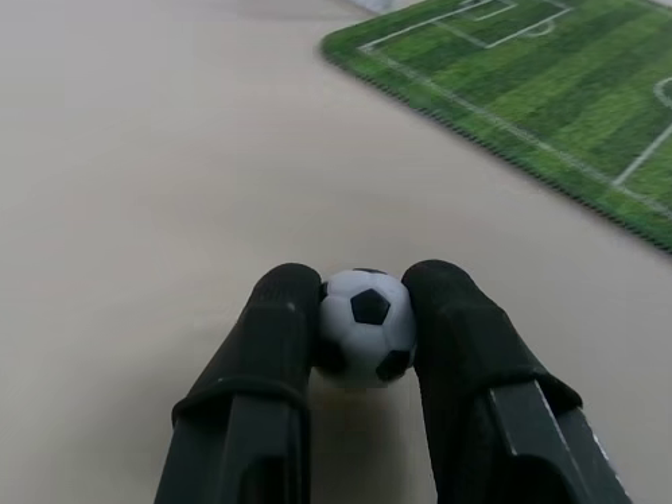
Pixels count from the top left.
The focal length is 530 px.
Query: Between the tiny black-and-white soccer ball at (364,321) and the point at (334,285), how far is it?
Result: 0.9 centimetres.
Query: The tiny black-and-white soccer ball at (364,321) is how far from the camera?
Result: 8.7 centimetres.
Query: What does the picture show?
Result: Two black gripper fingers hold a small black-and-white soccer ball above a pale surface, near a green mat printed like a soccer field.
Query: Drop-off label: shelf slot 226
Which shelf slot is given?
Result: The label gives shelf slot 226.
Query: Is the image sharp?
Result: No, the image looks somewhat soft and blurry.
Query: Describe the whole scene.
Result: A gripper with two dark fingers holds a miniature soccer ball over a plain, light-colored surface. A green mat with white soccer field markings lies at the upper right, and part of a whitish object shows at the top edge.
